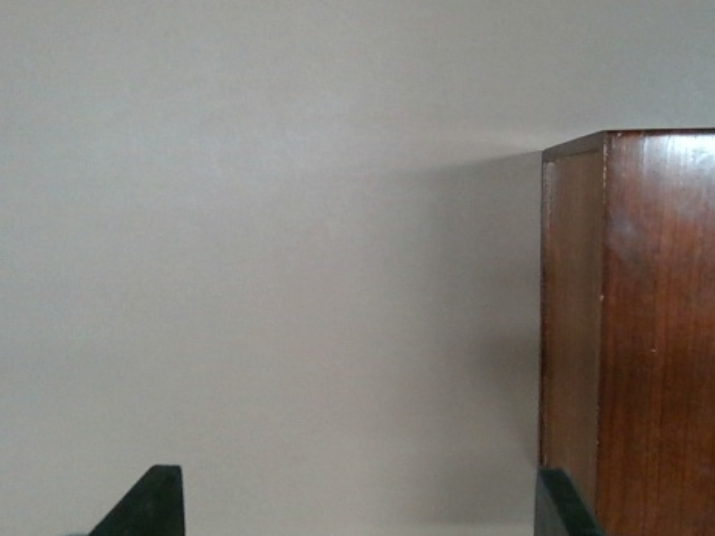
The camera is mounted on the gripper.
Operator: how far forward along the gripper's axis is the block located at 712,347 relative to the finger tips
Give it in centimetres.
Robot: about 25.1 centimetres
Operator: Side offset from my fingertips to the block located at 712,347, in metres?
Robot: right 0.230 metres
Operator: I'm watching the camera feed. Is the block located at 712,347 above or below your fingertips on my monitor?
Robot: above
